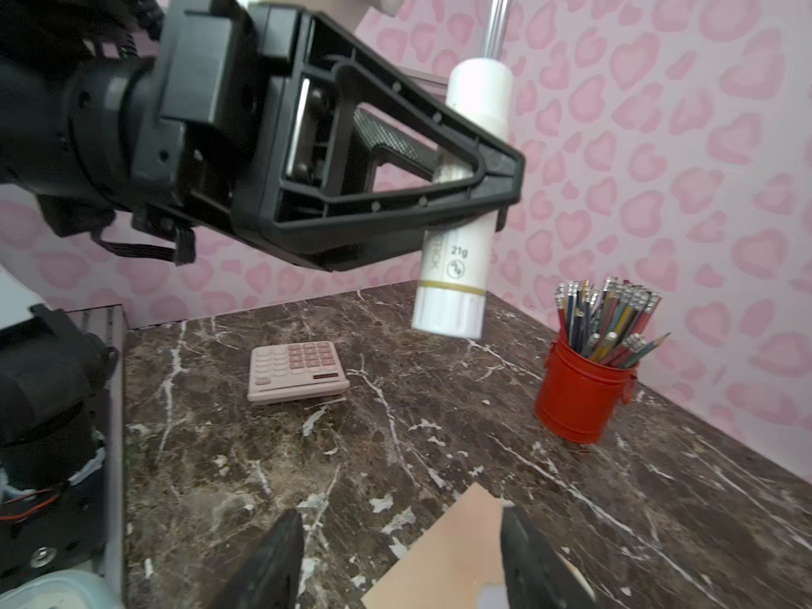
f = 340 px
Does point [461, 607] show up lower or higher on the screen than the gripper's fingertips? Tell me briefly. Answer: In the frame, point [461, 607] appears lower than the gripper's fingertips.
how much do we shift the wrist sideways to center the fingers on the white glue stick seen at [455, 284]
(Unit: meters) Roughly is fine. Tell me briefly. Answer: Best guess: 0.02 metres right.
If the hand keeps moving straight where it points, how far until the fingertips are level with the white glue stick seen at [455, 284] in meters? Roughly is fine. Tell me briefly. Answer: 0.04 metres ahead.
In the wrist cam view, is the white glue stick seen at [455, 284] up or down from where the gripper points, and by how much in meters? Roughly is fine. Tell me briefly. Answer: Target offset 0.04 metres up.
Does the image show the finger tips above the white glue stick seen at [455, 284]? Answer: No.
